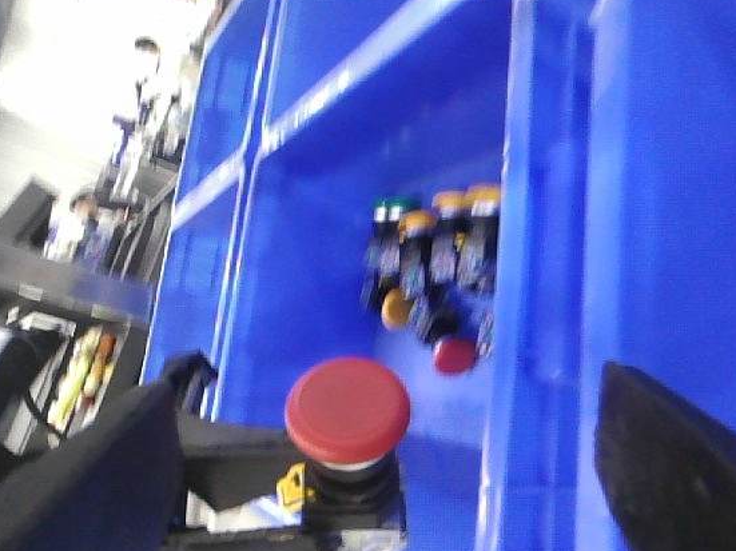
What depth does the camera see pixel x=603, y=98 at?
In camera coordinates, pixel x=603, y=98 has a depth of 24.7 cm.
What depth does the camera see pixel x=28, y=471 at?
In camera coordinates, pixel x=28, y=471 has a depth of 8.5 cm.
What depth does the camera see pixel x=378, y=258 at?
In camera coordinates, pixel x=378, y=258 has a depth of 65.8 cm.
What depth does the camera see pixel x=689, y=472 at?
In camera coordinates, pixel x=689, y=472 has a depth of 8.6 cm.
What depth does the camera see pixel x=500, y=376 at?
In camera coordinates, pixel x=500, y=376 has a depth of 27.7 cm.
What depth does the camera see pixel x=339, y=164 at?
In camera coordinates, pixel x=339, y=164 has a depth of 59.6 cm.
